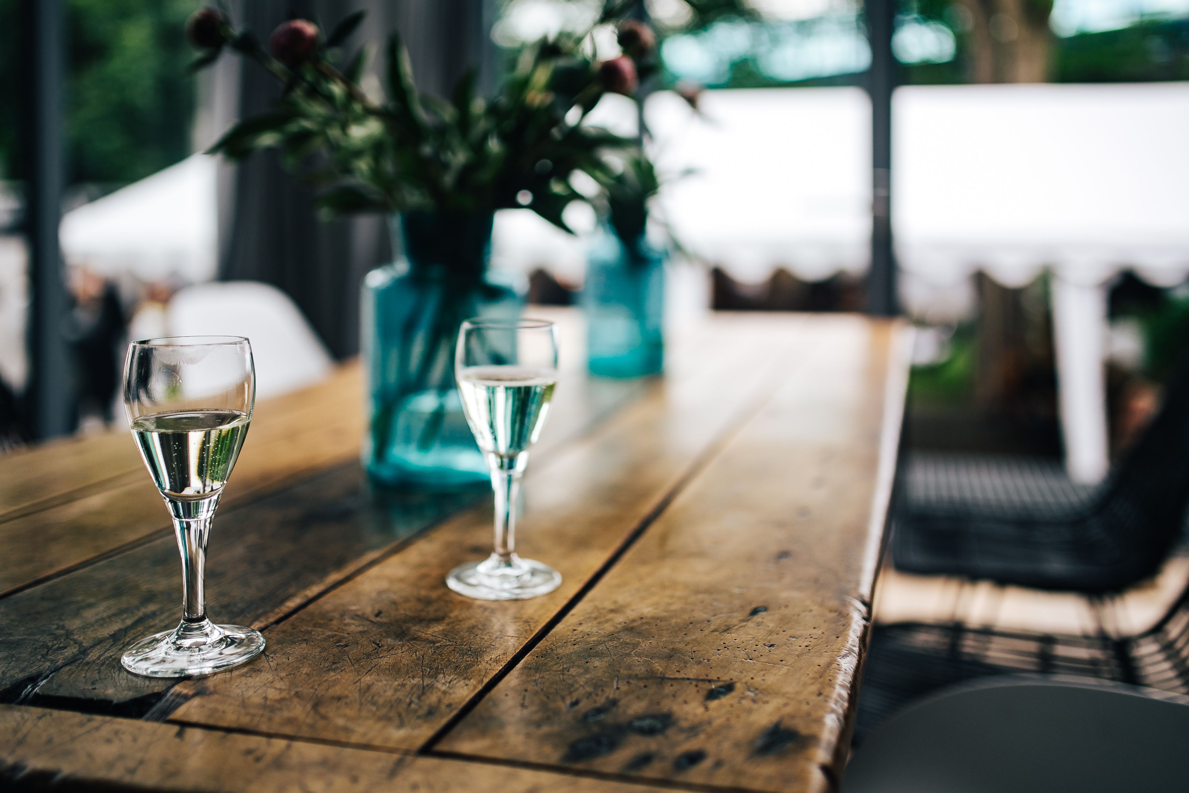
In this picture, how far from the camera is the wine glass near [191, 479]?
74.3 cm

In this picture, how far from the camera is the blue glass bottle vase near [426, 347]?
108.0 cm

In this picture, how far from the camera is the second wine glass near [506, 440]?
85.4 cm

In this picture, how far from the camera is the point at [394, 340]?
108.0 cm

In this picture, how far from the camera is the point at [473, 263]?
109.6 cm

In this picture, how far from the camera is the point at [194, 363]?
74.3 cm

